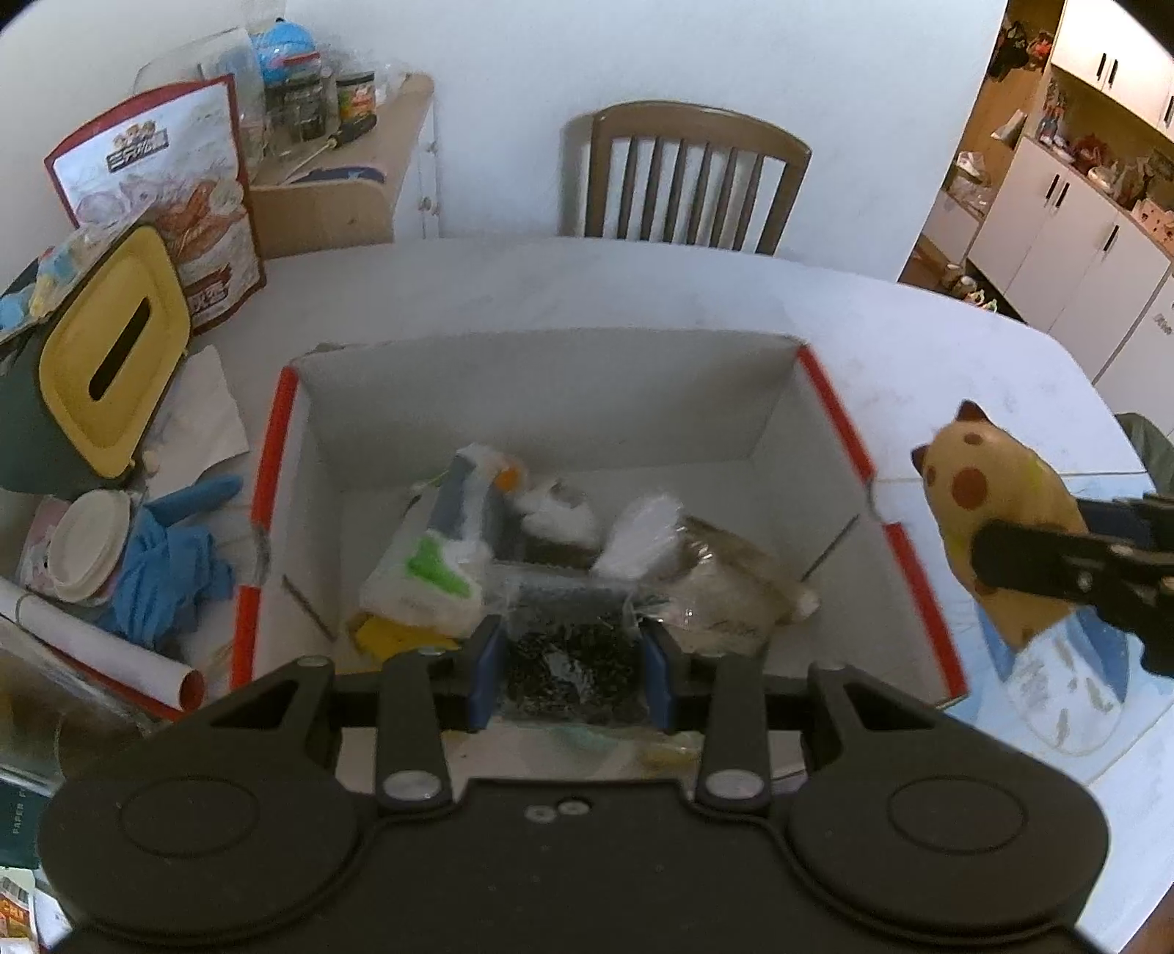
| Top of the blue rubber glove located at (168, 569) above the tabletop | 3.4 cm. |
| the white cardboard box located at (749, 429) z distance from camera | 33.4 cm. |
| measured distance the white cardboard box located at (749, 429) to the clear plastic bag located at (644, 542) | 11.5 cm. |
